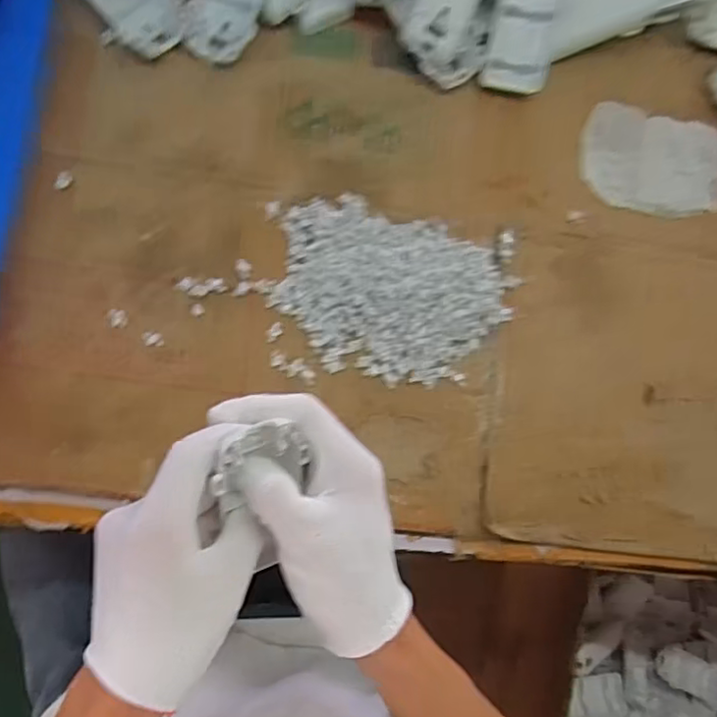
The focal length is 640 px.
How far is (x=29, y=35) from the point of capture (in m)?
0.452

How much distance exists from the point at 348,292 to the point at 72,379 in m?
0.204

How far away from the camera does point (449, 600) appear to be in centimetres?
103.4

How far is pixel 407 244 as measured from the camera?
49.3cm

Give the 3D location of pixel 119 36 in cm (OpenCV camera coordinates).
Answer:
(-17.5, -22.4, 47.6)

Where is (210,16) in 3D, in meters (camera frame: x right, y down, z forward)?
(-0.112, -0.240, 0.495)

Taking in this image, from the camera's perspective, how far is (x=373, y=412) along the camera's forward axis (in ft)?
1.530

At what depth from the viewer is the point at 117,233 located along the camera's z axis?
449 millimetres

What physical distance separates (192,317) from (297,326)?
75 mm

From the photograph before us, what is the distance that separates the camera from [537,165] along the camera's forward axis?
54.7 cm

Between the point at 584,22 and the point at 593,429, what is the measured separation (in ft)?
0.982

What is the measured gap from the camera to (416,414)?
47.3 centimetres

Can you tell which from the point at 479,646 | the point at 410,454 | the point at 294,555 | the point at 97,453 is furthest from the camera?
the point at 479,646

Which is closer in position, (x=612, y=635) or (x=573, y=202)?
(x=573, y=202)

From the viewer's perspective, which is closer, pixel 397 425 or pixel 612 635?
pixel 397 425

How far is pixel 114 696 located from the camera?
10.16 inches

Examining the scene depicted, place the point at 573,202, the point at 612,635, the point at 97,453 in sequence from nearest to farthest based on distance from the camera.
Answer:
the point at 97,453, the point at 573,202, the point at 612,635

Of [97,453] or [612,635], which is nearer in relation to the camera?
[97,453]

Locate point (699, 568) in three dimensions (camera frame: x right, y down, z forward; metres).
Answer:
(0.248, 0.161, 0.497)

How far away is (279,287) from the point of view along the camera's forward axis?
1.532ft

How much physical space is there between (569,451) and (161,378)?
299 millimetres

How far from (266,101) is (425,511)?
32.0 cm

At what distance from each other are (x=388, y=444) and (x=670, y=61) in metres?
0.381
